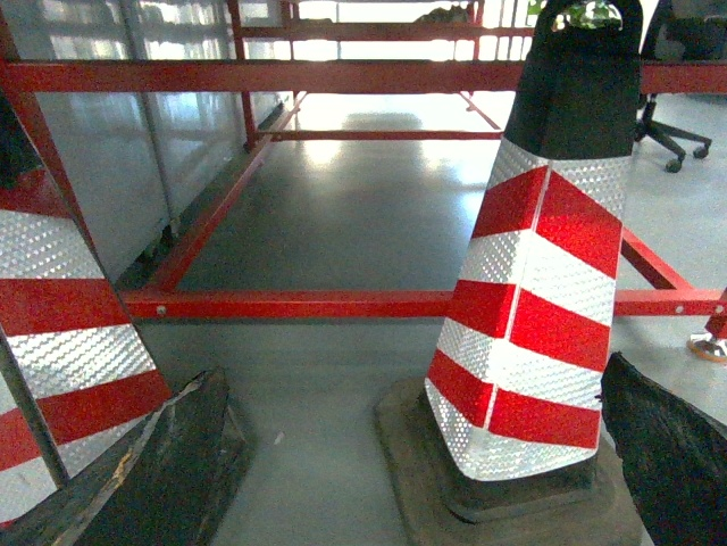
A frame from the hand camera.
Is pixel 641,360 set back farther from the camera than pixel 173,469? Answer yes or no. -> yes
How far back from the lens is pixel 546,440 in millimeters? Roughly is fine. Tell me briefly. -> The estimated depth of pixel 546,440 from the camera is 559mm.
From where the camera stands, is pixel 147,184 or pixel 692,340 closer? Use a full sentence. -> When pixel 147,184 and pixel 692,340 are compared by distance to the camera, the closer is pixel 692,340.
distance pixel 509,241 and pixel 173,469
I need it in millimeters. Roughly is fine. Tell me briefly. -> The distance of pixel 509,241 from pixel 173,469 is about 468mm.
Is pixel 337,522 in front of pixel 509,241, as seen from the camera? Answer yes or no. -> no
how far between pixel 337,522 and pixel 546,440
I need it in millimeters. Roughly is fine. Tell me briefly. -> Going straight from pixel 337,522 to pixel 546,440 covers 325mm.
